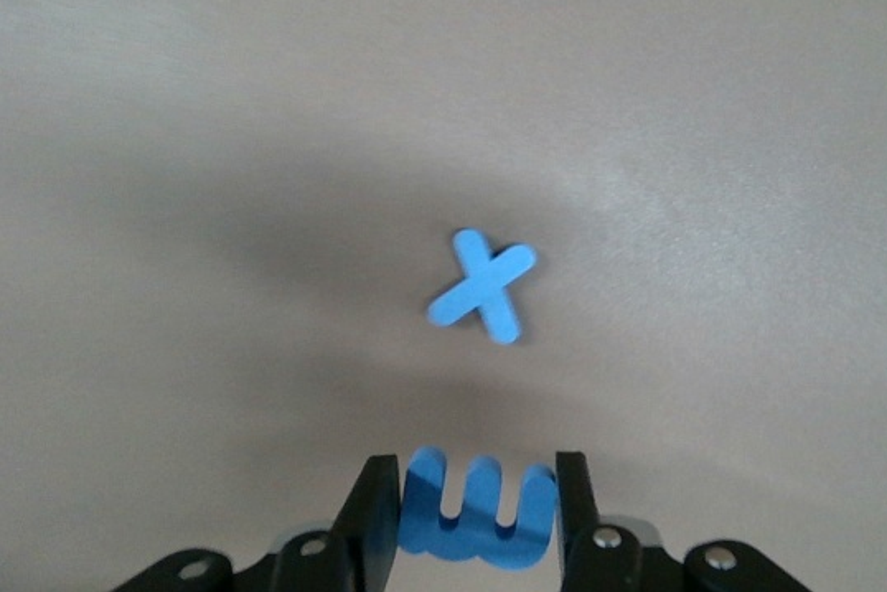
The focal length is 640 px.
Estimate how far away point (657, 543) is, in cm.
20.2
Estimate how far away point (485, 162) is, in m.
0.203
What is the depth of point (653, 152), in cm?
20.4
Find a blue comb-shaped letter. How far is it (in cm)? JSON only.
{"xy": [472, 535], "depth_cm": 15.0}
